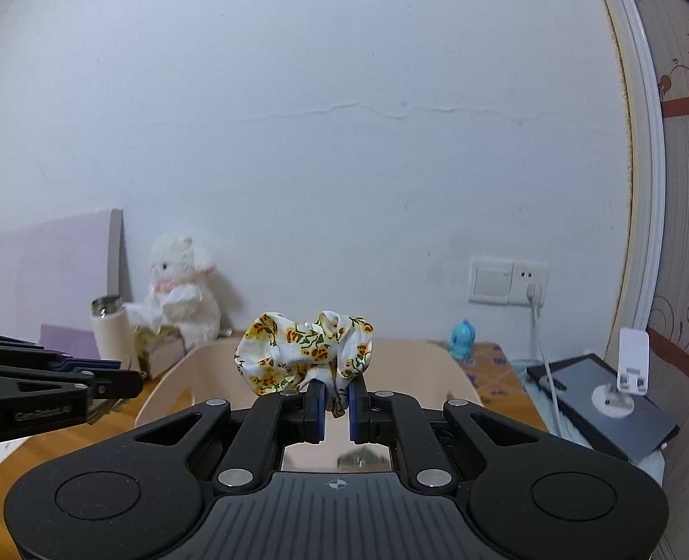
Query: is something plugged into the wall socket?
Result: Yes, a white plug with a cable is in the socket.
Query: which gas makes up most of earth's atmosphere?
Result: Nitrogen
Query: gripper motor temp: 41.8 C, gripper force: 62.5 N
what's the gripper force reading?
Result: 62.5 N
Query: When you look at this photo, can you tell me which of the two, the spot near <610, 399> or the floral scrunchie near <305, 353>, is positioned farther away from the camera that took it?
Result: the spot near <610, 399>
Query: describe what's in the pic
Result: A black gripper holds a floral fabric loop in front of a beige bin on a wooden table, with a white plush toy, a small blue figure and a wall socket behind.
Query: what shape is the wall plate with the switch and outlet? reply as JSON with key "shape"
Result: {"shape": "rectangle"}
